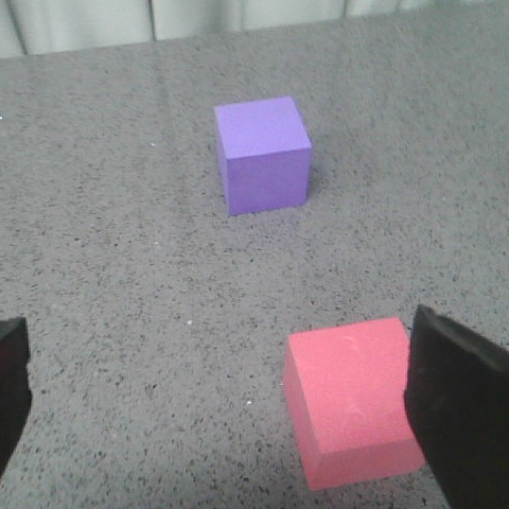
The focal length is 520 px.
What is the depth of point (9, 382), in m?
0.086
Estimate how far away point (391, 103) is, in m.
0.480
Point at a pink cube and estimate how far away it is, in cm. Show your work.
Position in the image: (353, 403)
Opposite edges: (340, 326), (365, 481)
Apparent size = sqrt((365 - 340)^2 + (481 - 326)^2) = 157 px
Actual size: about 8.1 cm
Depth = focal length * actual size / apparent size = 520 * 8.1 / 157 = 26.8 cm
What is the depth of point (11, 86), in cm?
53.4
